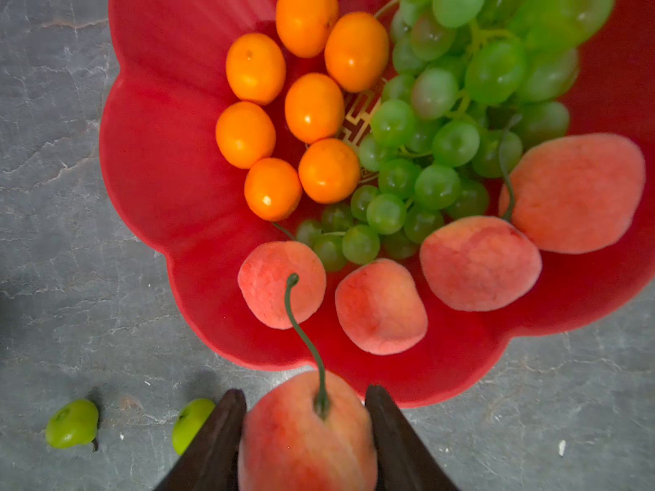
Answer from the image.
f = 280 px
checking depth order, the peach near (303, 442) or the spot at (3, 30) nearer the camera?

peach near (303, 442)

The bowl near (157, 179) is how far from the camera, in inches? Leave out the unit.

5.5

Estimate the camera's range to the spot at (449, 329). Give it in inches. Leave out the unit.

5.3

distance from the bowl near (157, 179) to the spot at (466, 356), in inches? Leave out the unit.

6.8

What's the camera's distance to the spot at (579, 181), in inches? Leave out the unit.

4.0

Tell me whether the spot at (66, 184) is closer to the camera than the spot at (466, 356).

No

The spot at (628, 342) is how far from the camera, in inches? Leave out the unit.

6.5

